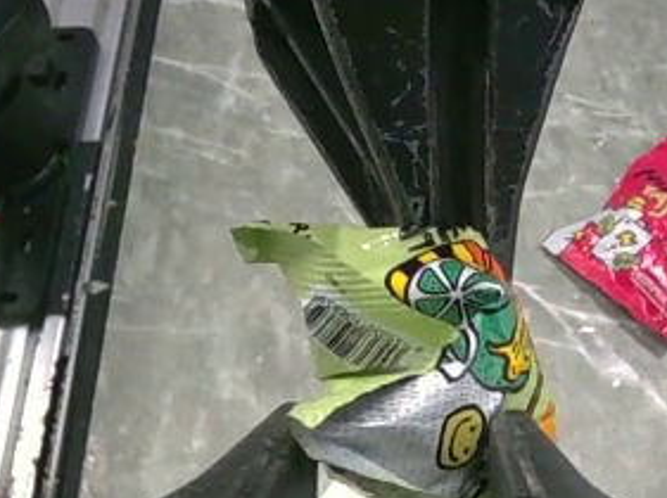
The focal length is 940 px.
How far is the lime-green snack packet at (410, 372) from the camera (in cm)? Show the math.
Actual size ≈ 3.8 cm
Opposite edges: (296, 408), (527, 336)
Size in pixels = √((527 − 296)² + (408 − 336)²) = 242 px
Depth = focal length × actual size / size in pixels = 940 × 3.8 / 242 = 14.8 cm
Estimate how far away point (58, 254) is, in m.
0.497
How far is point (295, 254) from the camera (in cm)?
15.0
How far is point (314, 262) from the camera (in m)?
0.149
